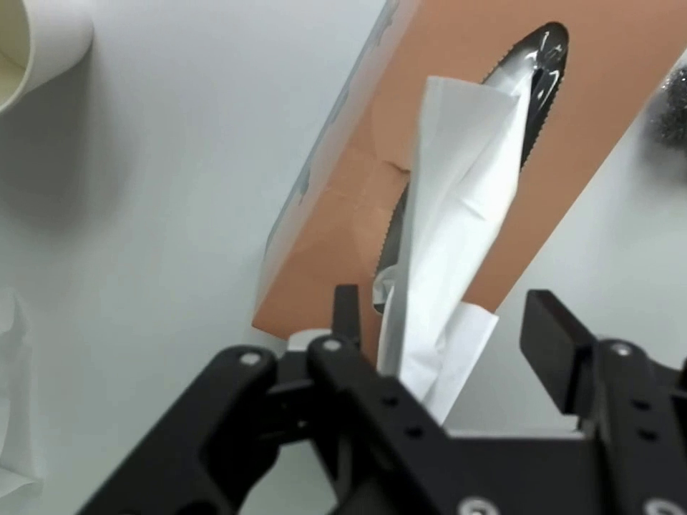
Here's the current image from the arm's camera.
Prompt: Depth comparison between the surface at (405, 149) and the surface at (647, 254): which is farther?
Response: surface at (647, 254)

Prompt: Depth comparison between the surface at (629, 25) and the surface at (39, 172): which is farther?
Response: surface at (39, 172)

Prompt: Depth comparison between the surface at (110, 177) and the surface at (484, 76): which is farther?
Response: surface at (110, 177)

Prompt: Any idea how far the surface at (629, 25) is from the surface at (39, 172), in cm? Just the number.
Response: 35.8

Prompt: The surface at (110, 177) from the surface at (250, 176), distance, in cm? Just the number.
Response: 9.6

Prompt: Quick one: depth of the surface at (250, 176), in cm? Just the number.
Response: 37.0

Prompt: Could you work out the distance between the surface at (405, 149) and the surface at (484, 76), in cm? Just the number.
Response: 4.7

